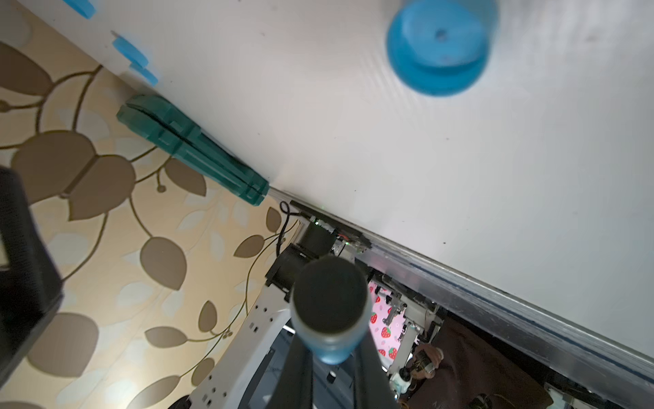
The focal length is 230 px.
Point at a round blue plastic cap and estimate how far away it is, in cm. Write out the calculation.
Position in the image: (439, 37)
Edge pixels: (387, 48), (489, 48)
Apparent size = 489 − 387 = 102 px
True size ≈ 2.5 cm
Depth = focal length × true size / apparent size = 230 × 2.5 / 102 = 5.6 cm
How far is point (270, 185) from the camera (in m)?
0.449
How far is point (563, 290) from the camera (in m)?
0.145
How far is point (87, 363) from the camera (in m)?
0.450
